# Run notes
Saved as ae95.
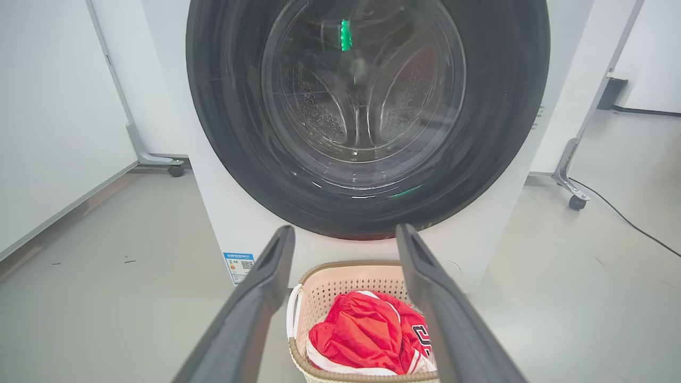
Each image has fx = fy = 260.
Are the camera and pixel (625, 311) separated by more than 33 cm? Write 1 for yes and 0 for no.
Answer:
1
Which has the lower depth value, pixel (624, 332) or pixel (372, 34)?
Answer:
pixel (372, 34)
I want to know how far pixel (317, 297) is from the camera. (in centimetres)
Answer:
50.1 cm
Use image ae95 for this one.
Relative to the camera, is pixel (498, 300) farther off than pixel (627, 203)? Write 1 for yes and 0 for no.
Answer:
0
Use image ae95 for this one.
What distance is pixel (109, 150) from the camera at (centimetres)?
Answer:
89.1 cm
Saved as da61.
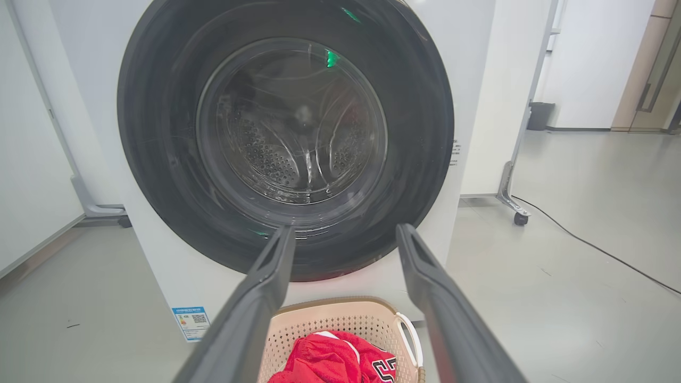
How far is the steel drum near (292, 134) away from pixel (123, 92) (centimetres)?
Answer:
22.4 cm
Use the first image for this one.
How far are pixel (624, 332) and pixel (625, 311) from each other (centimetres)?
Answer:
6.7 cm
